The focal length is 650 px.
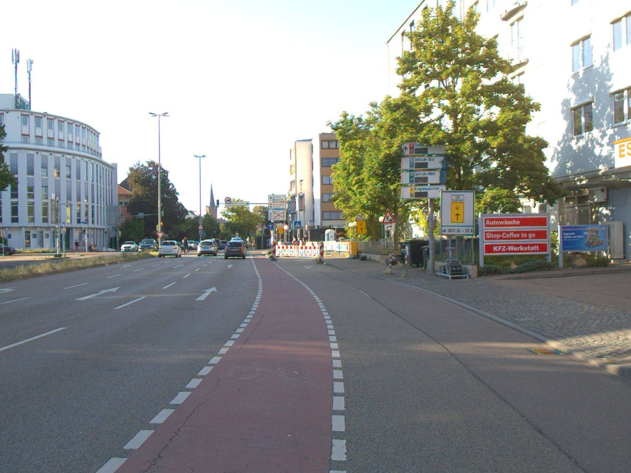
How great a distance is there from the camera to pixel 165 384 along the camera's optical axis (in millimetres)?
6927

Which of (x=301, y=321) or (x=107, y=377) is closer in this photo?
(x=107, y=377)

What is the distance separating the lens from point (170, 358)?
8377 mm

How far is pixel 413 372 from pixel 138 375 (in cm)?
319

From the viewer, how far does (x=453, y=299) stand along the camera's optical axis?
55.2ft

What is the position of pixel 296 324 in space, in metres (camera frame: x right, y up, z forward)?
(-0.34, -1.52, 11.88)

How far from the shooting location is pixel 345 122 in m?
41.8

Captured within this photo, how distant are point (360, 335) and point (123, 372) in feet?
14.2

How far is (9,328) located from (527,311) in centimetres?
991

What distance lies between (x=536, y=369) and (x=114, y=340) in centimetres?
609

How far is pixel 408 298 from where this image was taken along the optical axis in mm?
17199

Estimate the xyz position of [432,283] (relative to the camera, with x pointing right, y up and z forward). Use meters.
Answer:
(3.81, -1.46, 21.38)

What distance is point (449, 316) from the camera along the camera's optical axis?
13366mm

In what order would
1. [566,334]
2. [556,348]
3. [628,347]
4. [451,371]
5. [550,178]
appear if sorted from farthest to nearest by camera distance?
[550,178] > [566,334] > [556,348] > [628,347] > [451,371]

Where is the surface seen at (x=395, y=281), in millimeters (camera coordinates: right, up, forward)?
(2879, -1552, 23672)

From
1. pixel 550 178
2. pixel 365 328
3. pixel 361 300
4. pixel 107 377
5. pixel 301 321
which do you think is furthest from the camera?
pixel 550 178

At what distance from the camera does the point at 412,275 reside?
26.2 metres

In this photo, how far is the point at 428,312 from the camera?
14074mm

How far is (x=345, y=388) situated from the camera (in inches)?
269

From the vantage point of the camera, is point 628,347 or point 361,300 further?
point 361,300

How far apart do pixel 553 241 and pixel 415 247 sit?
758cm

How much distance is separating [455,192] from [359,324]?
13.6 m

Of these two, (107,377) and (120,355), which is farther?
(120,355)
